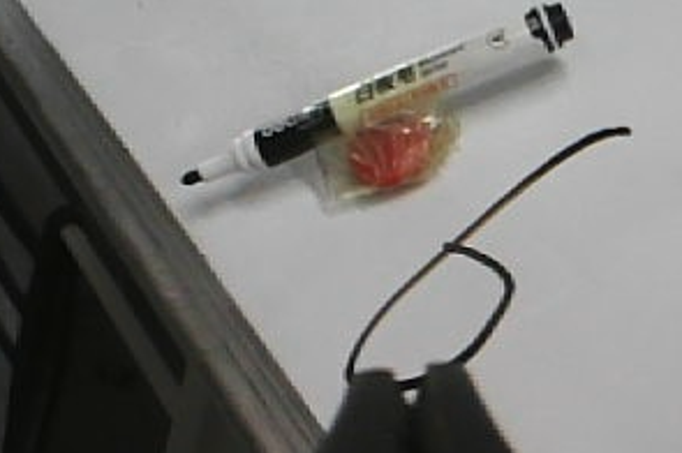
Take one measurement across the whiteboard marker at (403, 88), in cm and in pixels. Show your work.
Physical size ≈ 14.4 cm
Edge pixels: (183, 180), (567, 21)
Apparent size = √((567 − 183)² + (180 − 21)²) = 416 px
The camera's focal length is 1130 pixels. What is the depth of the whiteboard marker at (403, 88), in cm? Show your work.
Depth = focal length × physical size / apparent size = 1130 × 14.4 / 416 = 39.1 cm
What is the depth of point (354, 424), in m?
0.096
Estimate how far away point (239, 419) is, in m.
0.342
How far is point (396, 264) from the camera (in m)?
0.357
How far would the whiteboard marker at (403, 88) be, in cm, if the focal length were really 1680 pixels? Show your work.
Depth = focal length × physical size / apparent size = 1680 × 14.4 / 416 = 58.2 cm
